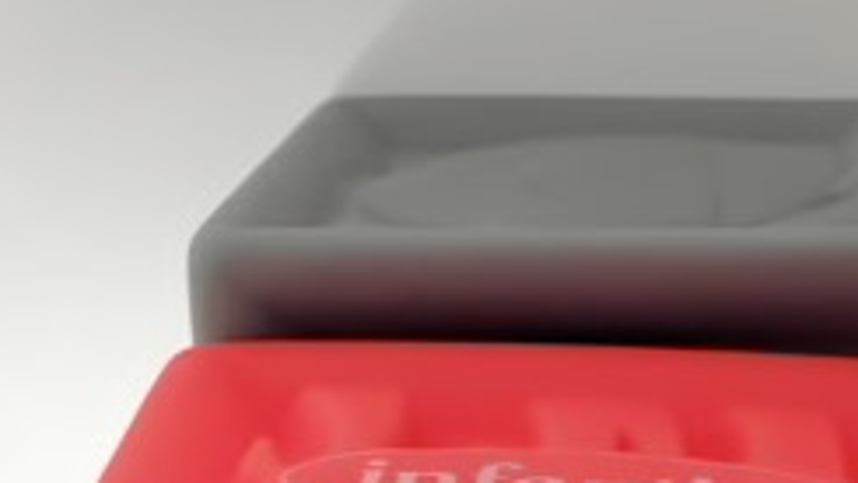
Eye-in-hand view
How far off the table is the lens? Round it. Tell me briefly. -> The camera is at 16 centimetres.
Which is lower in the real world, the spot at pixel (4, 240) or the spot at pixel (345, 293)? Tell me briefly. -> It's the spot at pixel (4, 240).
